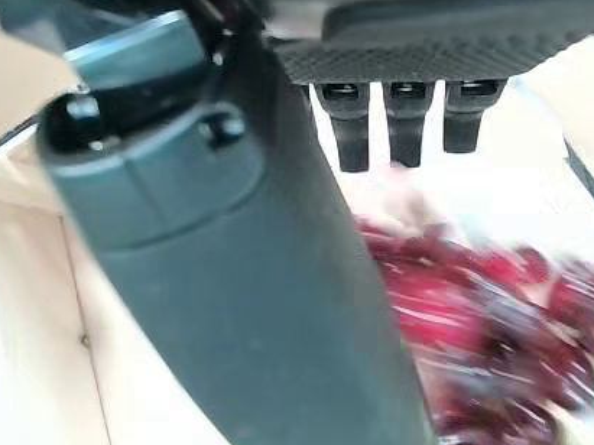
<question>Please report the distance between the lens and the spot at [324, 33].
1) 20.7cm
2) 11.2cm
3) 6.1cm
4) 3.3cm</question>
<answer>3)</answer>
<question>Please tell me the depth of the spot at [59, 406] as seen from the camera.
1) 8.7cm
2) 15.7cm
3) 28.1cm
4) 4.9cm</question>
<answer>3)</answer>
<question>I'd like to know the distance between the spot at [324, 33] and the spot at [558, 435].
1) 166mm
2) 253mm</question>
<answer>1)</answer>
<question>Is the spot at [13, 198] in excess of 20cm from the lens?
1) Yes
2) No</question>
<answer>1)</answer>
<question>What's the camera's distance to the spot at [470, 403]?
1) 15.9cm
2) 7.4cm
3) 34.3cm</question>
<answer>1)</answer>
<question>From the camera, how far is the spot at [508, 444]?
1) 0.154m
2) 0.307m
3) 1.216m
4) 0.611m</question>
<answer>1)</answer>
